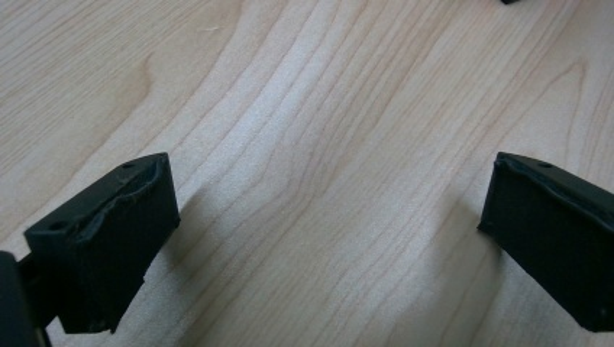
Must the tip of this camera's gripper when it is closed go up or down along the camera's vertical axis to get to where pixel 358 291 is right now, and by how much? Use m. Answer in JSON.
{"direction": "down", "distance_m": 0.031}

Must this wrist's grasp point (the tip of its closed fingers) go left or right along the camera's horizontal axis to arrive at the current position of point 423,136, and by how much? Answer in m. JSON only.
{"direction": "right", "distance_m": 0.030}

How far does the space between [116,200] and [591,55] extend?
0.546 feet

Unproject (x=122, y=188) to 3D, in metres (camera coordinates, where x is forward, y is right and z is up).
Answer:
(0.066, -0.039, -0.003)

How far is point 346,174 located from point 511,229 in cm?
4.7

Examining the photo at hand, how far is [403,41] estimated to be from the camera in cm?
12.3

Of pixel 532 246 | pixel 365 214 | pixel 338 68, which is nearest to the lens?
pixel 532 246

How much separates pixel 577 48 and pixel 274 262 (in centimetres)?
14.0

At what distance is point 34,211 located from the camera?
9.6cm

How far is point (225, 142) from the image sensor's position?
0.105 m

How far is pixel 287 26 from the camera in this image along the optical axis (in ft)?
0.411

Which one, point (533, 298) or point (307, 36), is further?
point (307, 36)

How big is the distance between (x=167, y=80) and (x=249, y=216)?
0.061 m

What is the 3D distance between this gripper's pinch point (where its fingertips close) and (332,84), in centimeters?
3.5

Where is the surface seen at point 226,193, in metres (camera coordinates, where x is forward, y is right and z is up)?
(0.098, -0.025, -0.006)

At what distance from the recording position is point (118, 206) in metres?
0.063

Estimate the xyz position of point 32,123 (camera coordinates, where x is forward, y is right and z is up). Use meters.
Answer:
(0.108, -0.095, 0.017)

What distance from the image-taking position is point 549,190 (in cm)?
6.3

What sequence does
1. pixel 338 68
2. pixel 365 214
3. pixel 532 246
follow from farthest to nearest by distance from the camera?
1. pixel 338 68
2. pixel 365 214
3. pixel 532 246

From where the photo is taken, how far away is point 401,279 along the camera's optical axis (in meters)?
0.089

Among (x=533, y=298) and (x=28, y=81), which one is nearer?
(x=533, y=298)

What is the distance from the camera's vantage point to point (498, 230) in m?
0.086

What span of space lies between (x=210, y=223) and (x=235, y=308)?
0.084ft

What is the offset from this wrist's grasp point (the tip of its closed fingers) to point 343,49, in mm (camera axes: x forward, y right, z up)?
(9, 4, 50)

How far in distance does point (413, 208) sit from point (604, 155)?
0.225ft

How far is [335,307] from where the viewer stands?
3.37 inches

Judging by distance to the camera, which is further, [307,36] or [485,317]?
[307,36]
